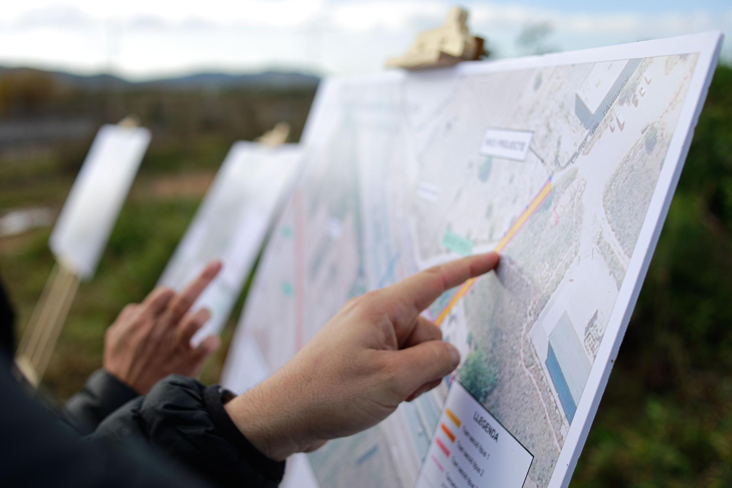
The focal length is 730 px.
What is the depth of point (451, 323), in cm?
75.2
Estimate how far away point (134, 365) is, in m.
1.05
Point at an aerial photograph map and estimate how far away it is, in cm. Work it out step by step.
Pixel: (461, 203)
Opposite edges: (311, 463), (691, 53)
Span in the image = sqrt((691 - 311)^2 + (463 - 53)^2) = 559 px
Real span: about 56.2 cm
Depth = focal length * real span / span in the image = 730 * 56.2 / 559 = 73.4 cm
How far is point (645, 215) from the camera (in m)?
0.57
